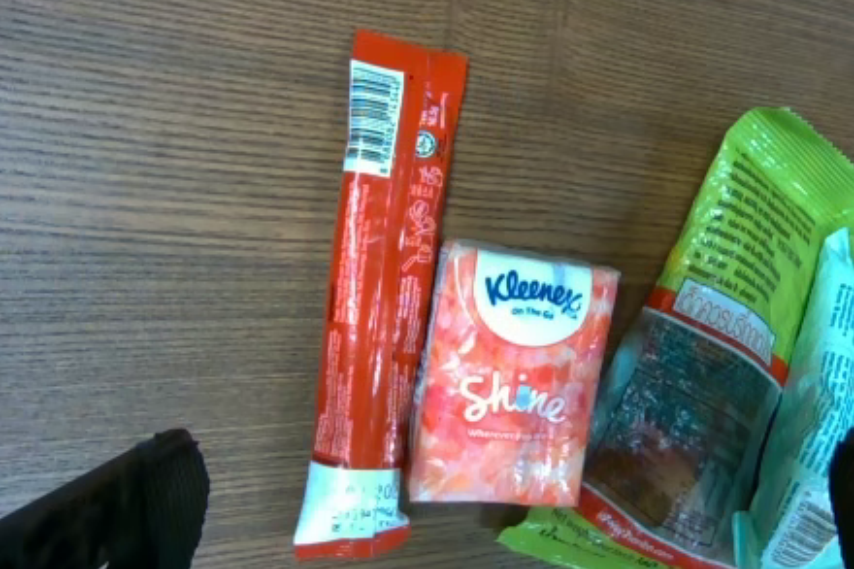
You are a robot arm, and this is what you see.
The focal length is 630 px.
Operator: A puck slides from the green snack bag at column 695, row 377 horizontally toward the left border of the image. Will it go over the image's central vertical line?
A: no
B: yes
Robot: B
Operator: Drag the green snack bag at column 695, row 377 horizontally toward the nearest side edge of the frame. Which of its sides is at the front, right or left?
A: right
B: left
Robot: A
